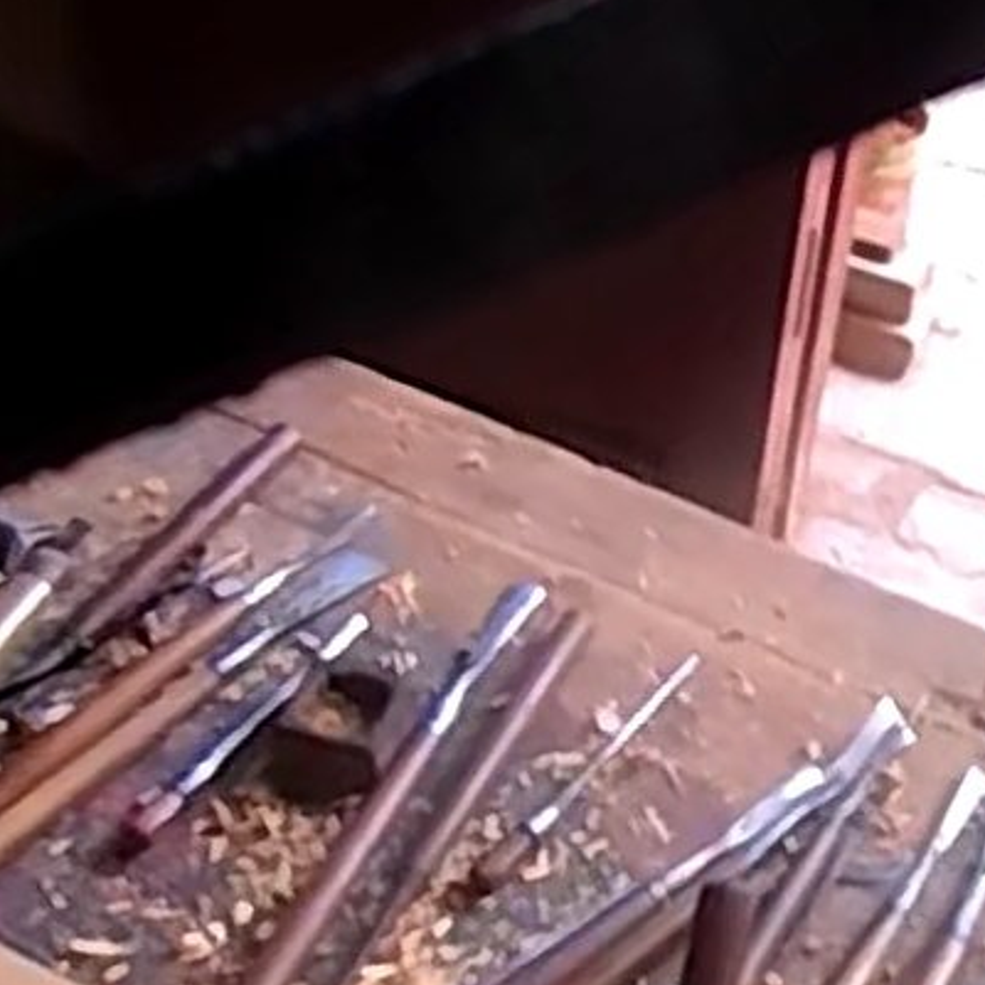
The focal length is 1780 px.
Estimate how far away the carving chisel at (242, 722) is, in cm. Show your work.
Edges: (110, 855), (360, 610)
Real span ≈ 15.1 cm
Span in pixels = √((360 - 110)² + (855 - 610)²) = 350 px
Distance from the camera = focal length · real span / span in pixels = 1780 · 15.1 / 350 = 76.8 cm
